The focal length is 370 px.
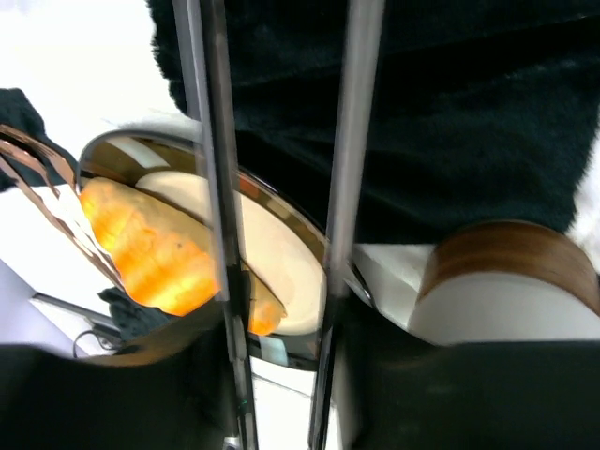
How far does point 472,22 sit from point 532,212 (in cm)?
7.8

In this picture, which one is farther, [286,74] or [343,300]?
[286,74]

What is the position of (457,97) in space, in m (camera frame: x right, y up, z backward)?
(0.049, 0.041, -0.116)

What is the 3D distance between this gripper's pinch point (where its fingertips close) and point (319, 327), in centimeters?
12.8

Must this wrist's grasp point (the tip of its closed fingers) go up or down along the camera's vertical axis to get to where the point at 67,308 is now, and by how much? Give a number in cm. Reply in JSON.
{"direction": "down", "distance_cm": 12.3}

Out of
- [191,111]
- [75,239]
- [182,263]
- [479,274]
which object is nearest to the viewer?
[479,274]

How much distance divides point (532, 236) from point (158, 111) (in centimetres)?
17.0

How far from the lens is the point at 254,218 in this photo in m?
0.211

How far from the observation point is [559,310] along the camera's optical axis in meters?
0.115

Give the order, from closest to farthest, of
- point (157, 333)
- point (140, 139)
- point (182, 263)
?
1. point (157, 333)
2. point (140, 139)
3. point (182, 263)

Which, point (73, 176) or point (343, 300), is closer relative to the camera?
point (343, 300)

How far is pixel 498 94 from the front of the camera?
0.366 feet

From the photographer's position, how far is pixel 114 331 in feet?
1.953

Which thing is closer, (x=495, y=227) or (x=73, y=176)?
(x=495, y=227)

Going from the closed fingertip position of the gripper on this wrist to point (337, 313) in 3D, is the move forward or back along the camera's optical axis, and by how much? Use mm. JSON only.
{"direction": "back", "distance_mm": 53}

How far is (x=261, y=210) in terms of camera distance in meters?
0.199

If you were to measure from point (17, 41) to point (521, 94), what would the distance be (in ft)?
0.745

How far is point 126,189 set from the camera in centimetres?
23.1

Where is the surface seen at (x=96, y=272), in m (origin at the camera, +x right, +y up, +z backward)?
(-0.231, -0.050, -0.413)

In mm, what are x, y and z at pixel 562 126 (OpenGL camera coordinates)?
(79, 31, -112)

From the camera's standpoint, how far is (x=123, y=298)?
17.23 inches

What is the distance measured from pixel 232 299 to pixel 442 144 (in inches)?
3.56

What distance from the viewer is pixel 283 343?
302 mm

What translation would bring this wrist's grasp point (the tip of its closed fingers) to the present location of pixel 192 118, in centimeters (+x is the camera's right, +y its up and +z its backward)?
(-4.4, 6.8, -1.6)

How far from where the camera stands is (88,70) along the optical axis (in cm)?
17.6

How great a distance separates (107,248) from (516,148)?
23.0 cm
